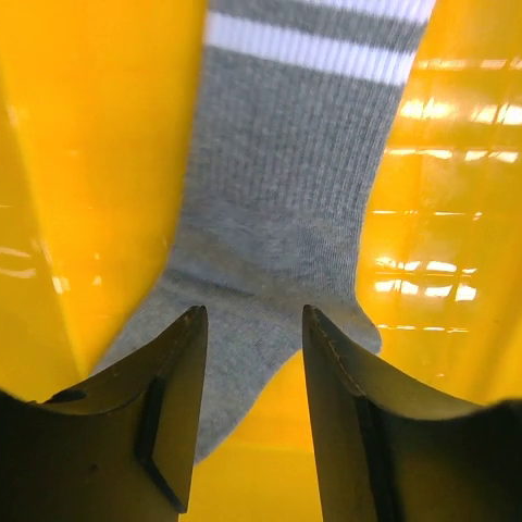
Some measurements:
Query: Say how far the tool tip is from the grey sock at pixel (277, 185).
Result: 5 cm.
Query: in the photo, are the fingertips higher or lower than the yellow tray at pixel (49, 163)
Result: Lower.
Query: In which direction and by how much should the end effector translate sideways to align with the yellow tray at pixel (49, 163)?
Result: Left 8 cm.
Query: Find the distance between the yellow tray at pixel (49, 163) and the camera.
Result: 17 cm.
